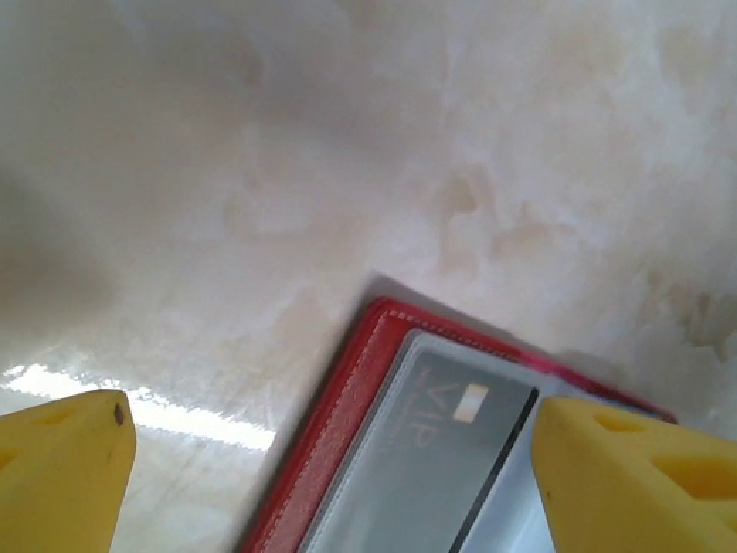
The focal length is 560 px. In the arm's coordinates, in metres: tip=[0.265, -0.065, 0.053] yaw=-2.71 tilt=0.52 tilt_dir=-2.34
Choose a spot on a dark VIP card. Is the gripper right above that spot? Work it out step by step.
Dark VIP card: pixel (413, 485)
Spot straight below the gripper: (248, 321)
Offset right in the image ≈ 0.044 m
Offset up in the image ≈ -0.058 m
Image right, in the arm's axes = (cos(yaw), sin(yaw)) = (cos(-2.71), sin(-2.71)) = (-0.908, -0.418)
Image up, in the arm's axes = (-sin(yaw), cos(yaw)) = (0.418, -0.908)
Move = offset right * image right + offset up * image up = 0.044 * (-0.908, -0.418) + (-0.058) * (0.418, -0.908) = (-0.064, 0.034) m
New position = tip + move = (0.265, -0.065) + (-0.064, 0.034) = (0.201, -0.031) m
Distance to move = sqrt((-0.064)^2 + 0.034^2) = 0.072 m
Lined up (within 0.02 m)? 0.072 >= 0.02, so no
